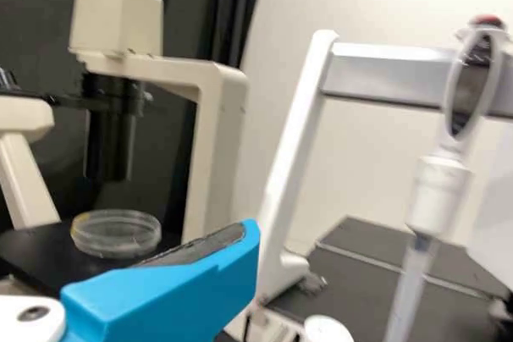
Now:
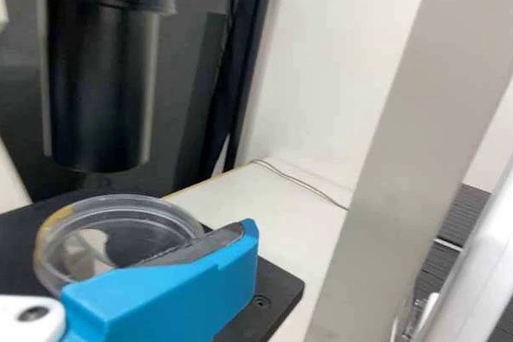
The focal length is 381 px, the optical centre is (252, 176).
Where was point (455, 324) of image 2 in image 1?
[264, 238]
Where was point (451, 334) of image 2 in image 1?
[263, 244]
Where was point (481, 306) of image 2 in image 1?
[272, 227]
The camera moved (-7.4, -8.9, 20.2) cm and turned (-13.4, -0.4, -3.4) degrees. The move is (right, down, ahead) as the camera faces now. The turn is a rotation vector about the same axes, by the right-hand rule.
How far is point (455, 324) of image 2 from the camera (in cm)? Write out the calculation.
Same point in image 1: (264, 238)
Lens distortion: small
Corrected for the turn = (264, 238) rotated by (13.4, 0.4, 3.4) degrees = (266, 149)
Parallax in x = 266 − 455 = -189 px
Pixels from centre = 266 − 252 = 14 px
Depth = (focal length × move right − pixels from centre × move ahead) ÷ parallax = (381 × (-7.4) − 14 × 20.2) ÷ (-189) = (-2819.4 − 282.8) ÷ (-189) = -3102.2 ÷ (-189) = 16.4 cm
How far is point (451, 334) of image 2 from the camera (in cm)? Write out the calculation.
Same point in image 1: (263, 244)
Lens distortion: small
Corrected for the turn = (263, 244) rotated by (13.4, 0.4, 3.4) degrees = (264, 155)
Parallax in x = 264 − 451 = -187 px
Pixels from centre = 264 − 252 = 12 px
Depth = (focal length × move right − pixels from centre × move ahead) ÷ parallax = (381 × (-7.4) − 12 × 20.2) ÷ (-187) = (-2819.4 − 242.4) ÷ (-187) = -3061.8 ÷ (-187) = 16.4 cm
